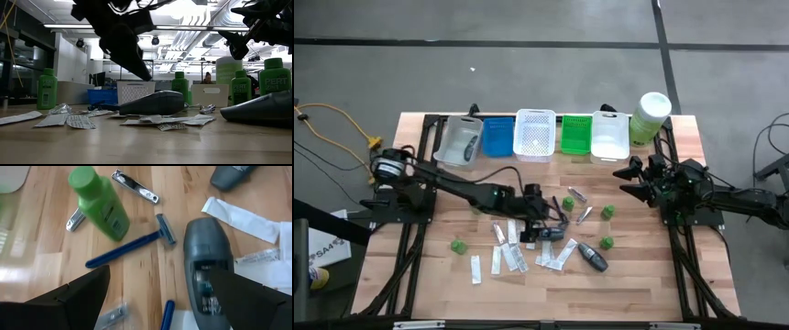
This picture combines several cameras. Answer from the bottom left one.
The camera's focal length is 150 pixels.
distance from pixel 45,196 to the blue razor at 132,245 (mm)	180
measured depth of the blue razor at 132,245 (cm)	18.6
